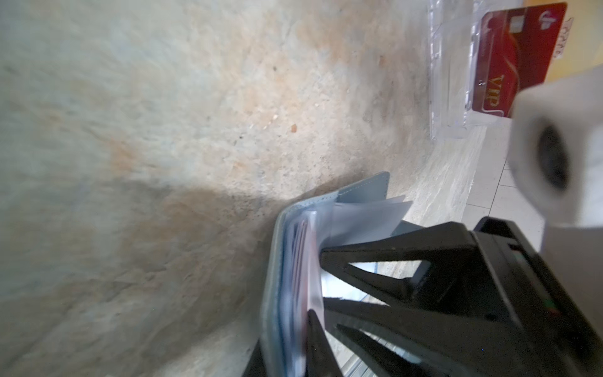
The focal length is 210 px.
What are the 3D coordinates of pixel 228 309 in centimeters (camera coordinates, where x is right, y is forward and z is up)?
(-2.9, 10.0, -4.8)

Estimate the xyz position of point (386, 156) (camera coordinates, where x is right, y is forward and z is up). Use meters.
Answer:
(0.080, 0.176, 0.034)

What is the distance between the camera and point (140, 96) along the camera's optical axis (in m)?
0.061

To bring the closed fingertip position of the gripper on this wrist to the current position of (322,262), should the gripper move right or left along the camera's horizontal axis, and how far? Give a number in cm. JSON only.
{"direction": "right", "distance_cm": 2.1}

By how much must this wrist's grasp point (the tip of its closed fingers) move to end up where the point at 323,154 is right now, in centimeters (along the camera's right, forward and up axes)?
(1.9, 2.6, 7.5)

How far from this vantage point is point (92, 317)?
2.54 inches

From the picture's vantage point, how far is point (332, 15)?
0.102m

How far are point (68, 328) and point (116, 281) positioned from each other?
0.052ft

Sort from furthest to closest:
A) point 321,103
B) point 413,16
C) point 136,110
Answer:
1. point 413,16
2. point 321,103
3. point 136,110

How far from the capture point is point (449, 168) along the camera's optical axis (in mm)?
331

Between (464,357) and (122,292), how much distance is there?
4.60 inches

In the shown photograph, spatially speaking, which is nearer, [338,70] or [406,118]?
[338,70]

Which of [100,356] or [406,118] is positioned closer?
[100,356]

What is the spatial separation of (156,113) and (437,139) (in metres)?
0.274

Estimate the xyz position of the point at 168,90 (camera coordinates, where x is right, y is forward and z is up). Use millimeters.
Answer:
(-38, 65, 32)

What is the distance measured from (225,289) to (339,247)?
0.068 metres

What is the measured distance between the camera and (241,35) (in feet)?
0.248

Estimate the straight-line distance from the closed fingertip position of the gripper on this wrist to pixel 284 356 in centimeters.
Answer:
1.5

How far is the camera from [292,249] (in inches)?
4.17

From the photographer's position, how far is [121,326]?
2.78 inches

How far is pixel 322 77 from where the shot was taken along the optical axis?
0.107 m

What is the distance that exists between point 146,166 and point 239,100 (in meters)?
0.039

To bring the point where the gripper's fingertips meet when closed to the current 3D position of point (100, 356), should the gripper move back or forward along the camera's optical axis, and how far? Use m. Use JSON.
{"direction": "back", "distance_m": 0.026}

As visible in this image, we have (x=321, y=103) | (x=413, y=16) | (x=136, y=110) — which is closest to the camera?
(x=136, y=110)

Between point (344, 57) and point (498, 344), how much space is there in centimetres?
13.3

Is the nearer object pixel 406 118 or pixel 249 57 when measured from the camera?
pixel 249 57

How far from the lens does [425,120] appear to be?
217 millimetres
